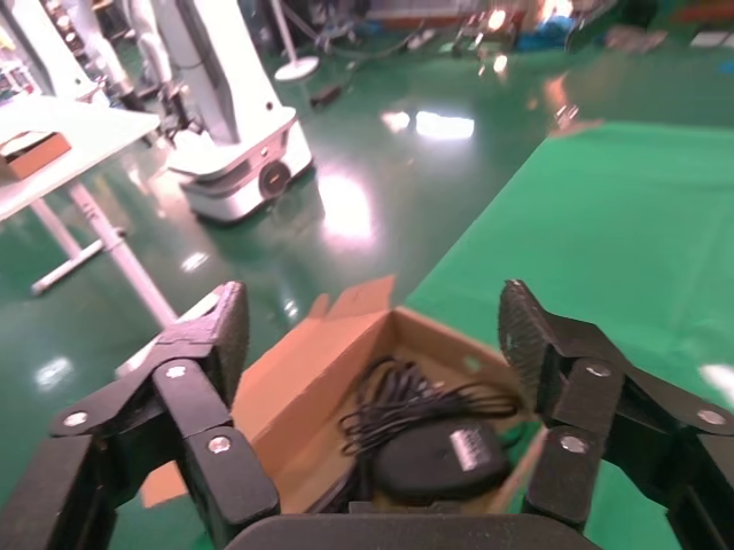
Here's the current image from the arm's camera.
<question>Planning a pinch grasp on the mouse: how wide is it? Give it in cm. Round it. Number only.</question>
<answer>6</answer>
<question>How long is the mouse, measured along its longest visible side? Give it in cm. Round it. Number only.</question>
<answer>10</answer>
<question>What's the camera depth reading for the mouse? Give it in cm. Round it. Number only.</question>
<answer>39</answer>
